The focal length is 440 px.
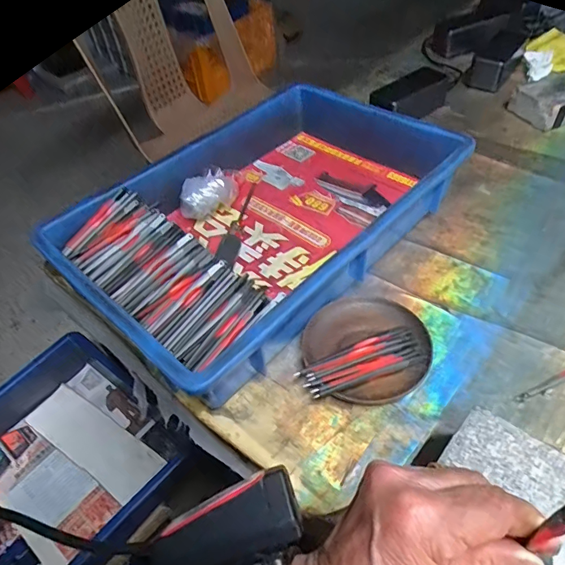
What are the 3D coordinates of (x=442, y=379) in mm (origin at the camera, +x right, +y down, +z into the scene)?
(140, 84, 379)

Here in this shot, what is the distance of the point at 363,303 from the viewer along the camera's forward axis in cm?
44.2

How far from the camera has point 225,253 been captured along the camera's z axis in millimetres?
499

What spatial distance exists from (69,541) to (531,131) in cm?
72.4

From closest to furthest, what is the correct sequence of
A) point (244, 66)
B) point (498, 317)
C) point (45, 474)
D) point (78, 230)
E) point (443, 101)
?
point (498, 317) → point (78, 230) → point (45, 474) → point (443, 101) → point (244, 66)

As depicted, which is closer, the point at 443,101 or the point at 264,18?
the point at 443,101

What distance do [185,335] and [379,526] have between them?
25.7 cm

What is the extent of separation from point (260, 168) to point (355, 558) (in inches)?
20.54

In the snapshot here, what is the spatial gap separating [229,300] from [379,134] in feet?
1.095

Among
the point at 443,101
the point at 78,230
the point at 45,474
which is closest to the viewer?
the point at 78,230

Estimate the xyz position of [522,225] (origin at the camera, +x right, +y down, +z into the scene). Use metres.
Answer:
(0.281, -0.067, 0.510)

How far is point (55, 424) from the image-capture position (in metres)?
0.637

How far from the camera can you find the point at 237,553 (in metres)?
0.193

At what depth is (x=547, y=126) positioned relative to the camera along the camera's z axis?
629mm

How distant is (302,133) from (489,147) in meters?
0.272

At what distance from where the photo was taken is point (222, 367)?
13.07 inches

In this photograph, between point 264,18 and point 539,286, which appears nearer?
point 539,286

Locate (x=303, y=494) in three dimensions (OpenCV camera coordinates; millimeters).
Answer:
(16, 161, 330)

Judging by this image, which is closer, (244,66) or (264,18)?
(244,66)

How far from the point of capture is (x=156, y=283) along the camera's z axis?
16.78 inches

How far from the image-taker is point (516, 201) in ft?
1.767

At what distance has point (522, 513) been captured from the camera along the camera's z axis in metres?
0.189

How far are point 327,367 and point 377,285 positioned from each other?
5.23 inches
